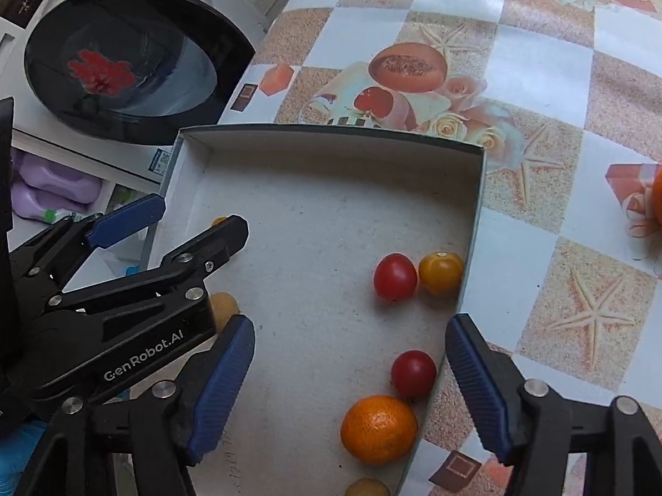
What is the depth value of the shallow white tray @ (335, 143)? 18.4cm
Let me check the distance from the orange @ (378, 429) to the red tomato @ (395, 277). 7.2cm
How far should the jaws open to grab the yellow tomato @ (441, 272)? 2.0cm
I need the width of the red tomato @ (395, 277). 2.2cm
